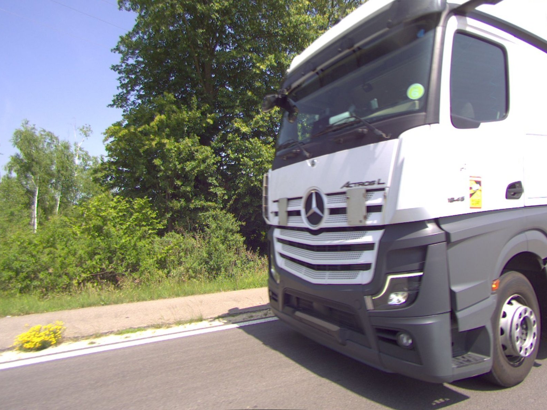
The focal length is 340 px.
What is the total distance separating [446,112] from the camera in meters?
5.45

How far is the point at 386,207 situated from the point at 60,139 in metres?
29.7

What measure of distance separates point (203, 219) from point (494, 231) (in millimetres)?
9503

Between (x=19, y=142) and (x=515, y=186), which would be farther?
(x=19, y=142)

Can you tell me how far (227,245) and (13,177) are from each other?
24159 mm

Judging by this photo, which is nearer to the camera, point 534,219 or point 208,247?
point 534,219

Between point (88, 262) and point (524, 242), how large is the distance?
28.3 feet

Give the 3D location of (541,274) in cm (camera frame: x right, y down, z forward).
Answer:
(256, 64, 325)

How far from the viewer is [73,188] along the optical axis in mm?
27871

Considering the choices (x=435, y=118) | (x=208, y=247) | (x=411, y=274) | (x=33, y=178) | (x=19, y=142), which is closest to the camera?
(x=411, y=274)

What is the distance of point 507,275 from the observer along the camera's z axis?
3.03 meters

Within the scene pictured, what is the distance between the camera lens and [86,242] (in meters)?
8.38

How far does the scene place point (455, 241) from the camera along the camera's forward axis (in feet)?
10.8

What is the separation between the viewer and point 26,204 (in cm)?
2704

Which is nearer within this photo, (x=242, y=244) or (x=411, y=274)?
(x=411, y=274)

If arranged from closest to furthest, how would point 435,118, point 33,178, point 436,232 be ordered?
point 436,232 < point 435,118 < point 33,178

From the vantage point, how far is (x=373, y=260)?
4.26 meters

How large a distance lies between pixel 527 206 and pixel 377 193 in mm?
1471

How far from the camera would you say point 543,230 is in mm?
3338

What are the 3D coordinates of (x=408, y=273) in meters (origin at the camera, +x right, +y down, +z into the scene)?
(1.51, 0.75, 3.80)

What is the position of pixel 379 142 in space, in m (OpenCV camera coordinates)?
(1.33, -0.75, 4.23)

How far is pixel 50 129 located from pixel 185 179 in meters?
22.2

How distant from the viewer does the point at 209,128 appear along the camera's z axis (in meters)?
13.4
